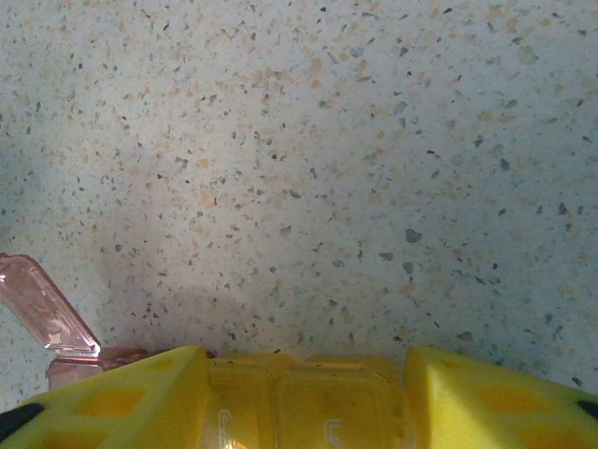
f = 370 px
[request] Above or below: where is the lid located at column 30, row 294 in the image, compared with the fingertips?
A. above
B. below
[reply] A. above
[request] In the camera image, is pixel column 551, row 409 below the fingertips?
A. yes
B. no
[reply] A. yes
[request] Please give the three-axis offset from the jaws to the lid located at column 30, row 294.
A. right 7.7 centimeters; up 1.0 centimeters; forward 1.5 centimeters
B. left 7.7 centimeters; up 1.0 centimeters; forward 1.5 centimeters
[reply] B. left 7.7 centimeters; up 1.0 centimeters; forward 1.5 centimeters
